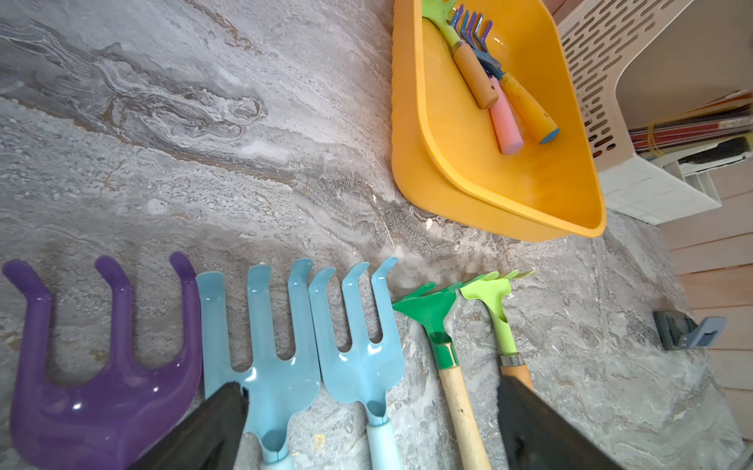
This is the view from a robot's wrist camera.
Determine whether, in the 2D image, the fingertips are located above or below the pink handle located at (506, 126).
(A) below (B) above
A

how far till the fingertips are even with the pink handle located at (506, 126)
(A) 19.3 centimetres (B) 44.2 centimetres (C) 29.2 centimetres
C

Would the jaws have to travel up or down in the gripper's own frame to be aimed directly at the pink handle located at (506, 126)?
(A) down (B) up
B

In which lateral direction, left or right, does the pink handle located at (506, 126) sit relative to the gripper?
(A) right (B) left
A

